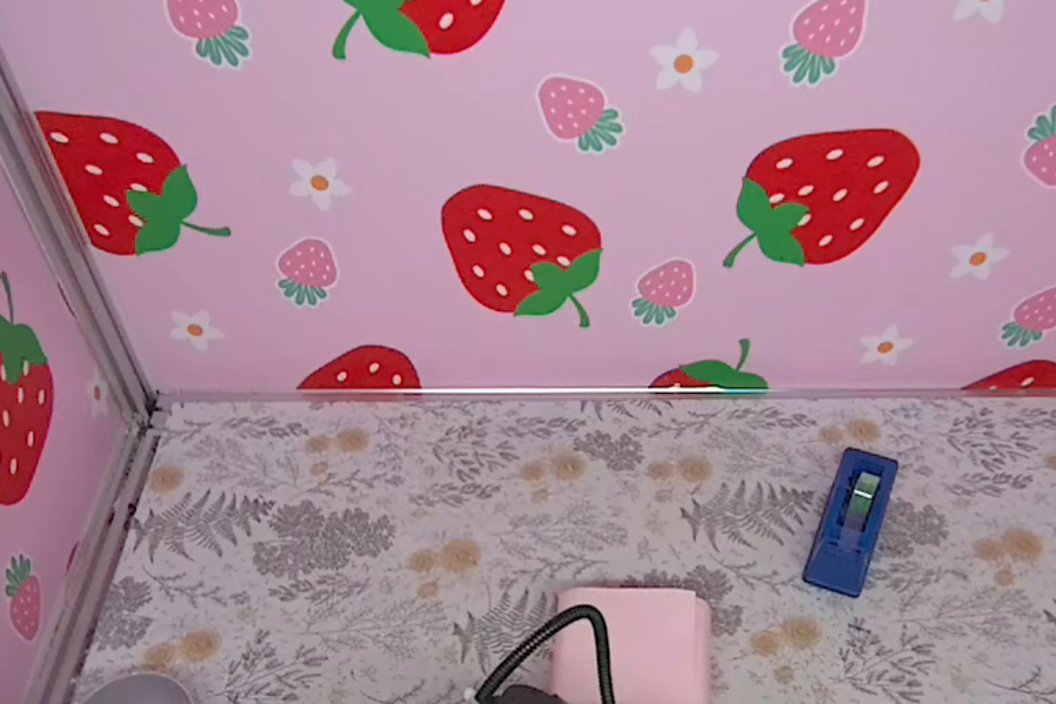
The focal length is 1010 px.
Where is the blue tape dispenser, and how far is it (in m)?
(849, 525), 1.048 m
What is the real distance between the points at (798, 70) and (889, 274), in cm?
27.9
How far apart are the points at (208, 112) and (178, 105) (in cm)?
2.9
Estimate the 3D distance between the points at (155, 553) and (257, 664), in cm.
19.3
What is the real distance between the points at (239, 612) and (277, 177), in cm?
45.7
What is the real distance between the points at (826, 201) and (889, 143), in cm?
8.9
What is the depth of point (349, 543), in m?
1.105
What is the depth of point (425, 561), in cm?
109.0
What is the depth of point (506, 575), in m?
1.082
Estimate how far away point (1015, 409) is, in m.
1.238
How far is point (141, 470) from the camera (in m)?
1.188
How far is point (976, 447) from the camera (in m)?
1.194
